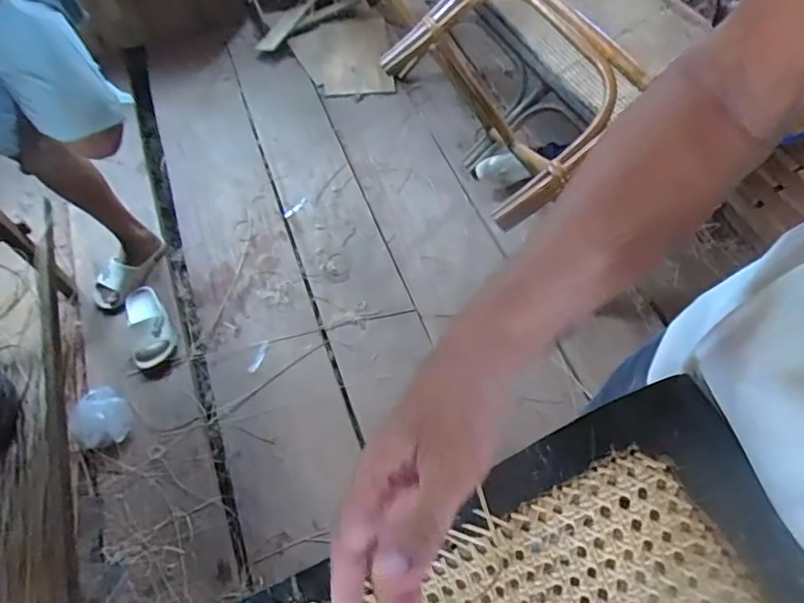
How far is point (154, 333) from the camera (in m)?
1.33
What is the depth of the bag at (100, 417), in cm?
123.0
